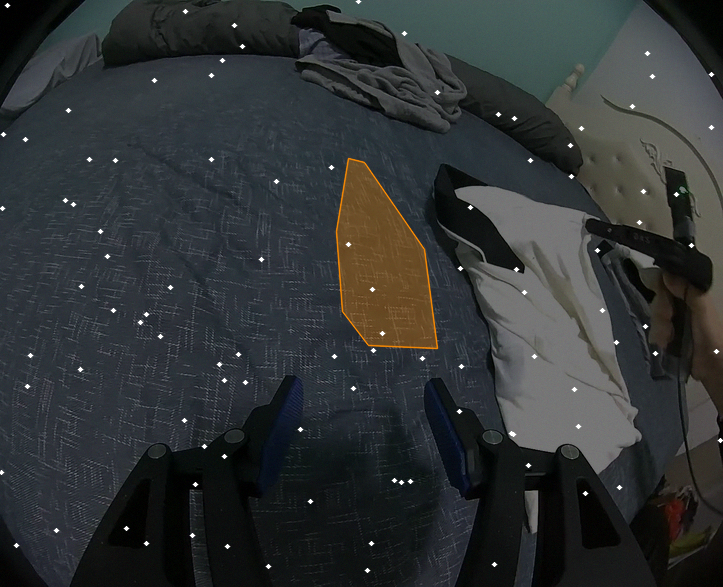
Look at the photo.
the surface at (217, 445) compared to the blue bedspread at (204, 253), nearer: surface at (217, 445)
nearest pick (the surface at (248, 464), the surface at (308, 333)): surface at (248, 464)
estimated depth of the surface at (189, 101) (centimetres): 28
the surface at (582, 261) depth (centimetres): 22
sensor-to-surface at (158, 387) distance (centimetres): 12
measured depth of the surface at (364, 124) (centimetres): 39
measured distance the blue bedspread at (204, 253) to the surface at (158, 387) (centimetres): 10
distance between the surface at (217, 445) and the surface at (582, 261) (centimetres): 32
